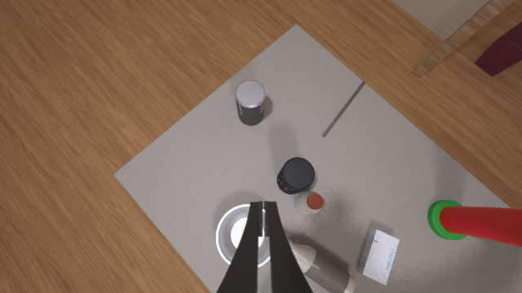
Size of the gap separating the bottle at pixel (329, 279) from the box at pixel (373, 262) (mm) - 18 mm
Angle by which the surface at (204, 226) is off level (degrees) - 0 deg
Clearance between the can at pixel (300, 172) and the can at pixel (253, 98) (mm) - 132 mm
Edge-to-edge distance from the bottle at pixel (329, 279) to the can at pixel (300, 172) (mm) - 96 mm
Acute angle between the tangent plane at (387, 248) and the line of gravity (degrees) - 90 deg
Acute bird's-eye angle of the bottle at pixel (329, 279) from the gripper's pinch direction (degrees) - 34 deg
